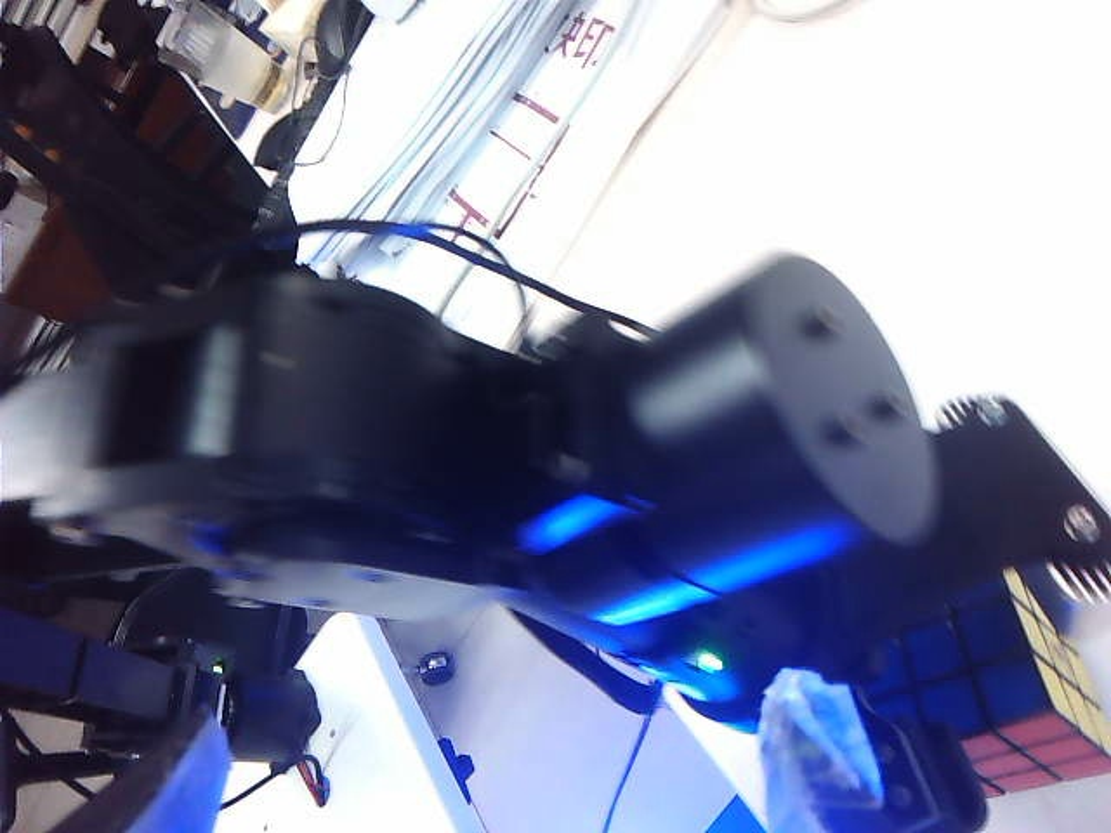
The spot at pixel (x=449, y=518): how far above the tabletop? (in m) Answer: ~0.254 m
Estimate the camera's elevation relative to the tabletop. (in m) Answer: ~0.352 m
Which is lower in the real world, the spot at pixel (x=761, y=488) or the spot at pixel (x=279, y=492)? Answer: The spot at pixel (x=761, y=488)
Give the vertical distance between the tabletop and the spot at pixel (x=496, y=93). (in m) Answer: ~0.043 m
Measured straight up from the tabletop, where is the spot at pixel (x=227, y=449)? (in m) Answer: ~0.295 m
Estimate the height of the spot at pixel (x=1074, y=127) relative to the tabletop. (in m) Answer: ~0.000 m
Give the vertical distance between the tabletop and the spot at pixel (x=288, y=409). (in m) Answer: ~0.288 m
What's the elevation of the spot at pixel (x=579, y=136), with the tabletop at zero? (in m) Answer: ~0.024 m
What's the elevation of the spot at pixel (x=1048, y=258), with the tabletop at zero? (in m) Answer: ~0.000 m
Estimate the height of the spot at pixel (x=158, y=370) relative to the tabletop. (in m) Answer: ~0.301 m
